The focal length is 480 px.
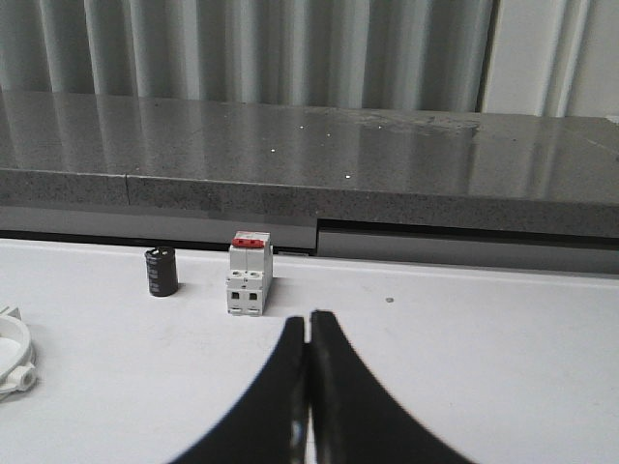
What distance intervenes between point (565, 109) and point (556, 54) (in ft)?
0.39

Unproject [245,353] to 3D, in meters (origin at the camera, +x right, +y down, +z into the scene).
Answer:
(-0.054, 0.118, 0.424)

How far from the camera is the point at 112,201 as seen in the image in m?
0.58

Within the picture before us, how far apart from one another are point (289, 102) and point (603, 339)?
80.6 centimetres

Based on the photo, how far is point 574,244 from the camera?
58.2 cm

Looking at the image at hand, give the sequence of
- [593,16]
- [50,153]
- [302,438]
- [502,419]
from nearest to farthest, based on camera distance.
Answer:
[302,438]
[502,419]
[50,153]
[593,16]

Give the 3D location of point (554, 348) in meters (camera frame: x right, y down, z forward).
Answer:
(0.230, 0.118, 0.446)

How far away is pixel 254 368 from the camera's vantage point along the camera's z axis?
15.97 inches

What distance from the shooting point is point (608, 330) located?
1.561 feet

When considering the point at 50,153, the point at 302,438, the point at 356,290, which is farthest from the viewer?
the point at 50,153

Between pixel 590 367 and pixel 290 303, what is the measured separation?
281 millimetres

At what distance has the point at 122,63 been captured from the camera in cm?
110.0

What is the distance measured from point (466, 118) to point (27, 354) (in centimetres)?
87.8

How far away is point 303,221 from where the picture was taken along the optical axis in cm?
58.6

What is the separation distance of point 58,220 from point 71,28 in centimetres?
65.1

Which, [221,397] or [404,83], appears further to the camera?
[404,83]

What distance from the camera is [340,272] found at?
569 millimetres

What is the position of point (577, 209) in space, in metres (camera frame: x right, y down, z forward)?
(0.300, -0.013, 0.532)

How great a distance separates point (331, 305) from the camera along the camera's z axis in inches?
19.63

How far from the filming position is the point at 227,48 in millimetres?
1068

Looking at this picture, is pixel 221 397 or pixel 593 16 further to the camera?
pixel 593 16

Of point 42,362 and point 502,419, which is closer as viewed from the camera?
point 502,419

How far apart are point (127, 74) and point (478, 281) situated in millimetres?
925
